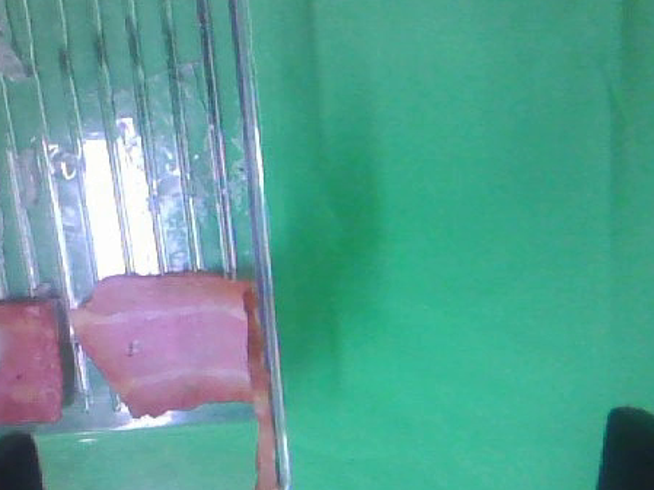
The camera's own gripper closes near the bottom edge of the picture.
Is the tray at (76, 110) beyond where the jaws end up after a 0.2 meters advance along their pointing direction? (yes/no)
no
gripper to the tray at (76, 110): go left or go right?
left
